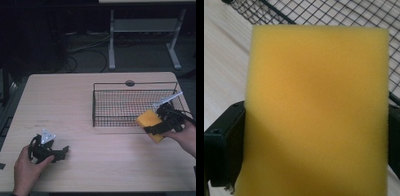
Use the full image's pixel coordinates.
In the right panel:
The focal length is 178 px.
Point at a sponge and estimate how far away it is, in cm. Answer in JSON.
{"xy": [317, 110], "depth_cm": 8.0}
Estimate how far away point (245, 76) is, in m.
0.227
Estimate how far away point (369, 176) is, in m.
0.078
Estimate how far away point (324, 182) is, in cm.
7.8
